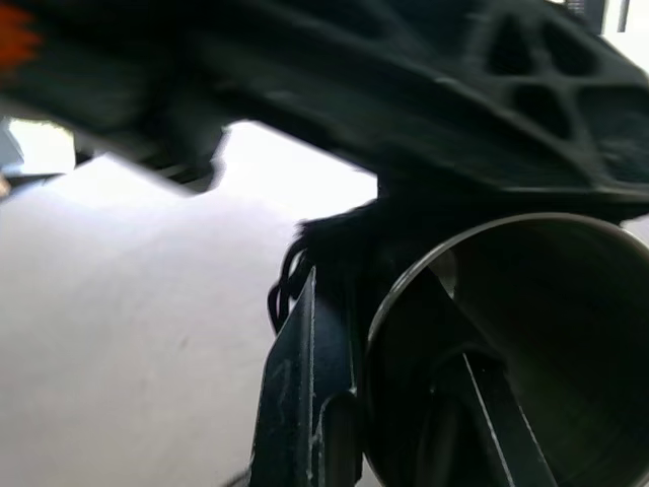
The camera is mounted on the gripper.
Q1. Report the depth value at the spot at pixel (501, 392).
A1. 5.7 centimeters

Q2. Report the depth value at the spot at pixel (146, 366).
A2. 18.7 centimeters

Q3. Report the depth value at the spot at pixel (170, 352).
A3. 19.1 centimeters

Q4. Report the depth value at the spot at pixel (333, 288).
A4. 6.9 centimeters

